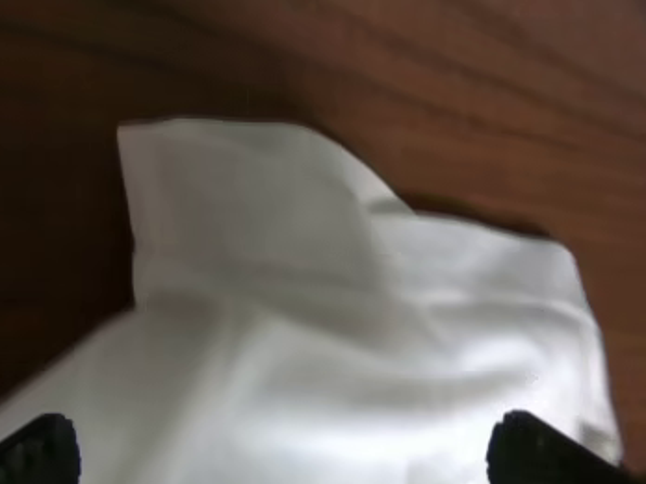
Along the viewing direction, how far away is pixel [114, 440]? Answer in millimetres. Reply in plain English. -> Approximately 123mm.
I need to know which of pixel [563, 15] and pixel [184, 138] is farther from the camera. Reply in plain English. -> Pixel [563, 15], it's more distant.
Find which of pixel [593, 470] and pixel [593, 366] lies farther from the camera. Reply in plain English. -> Pixel [593, 366] lies farther out.
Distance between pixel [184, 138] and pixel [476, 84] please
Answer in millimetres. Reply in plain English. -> I'd say 88mm.
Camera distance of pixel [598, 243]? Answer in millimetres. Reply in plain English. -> Close to 195mm.
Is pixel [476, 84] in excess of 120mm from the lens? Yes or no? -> Yes.
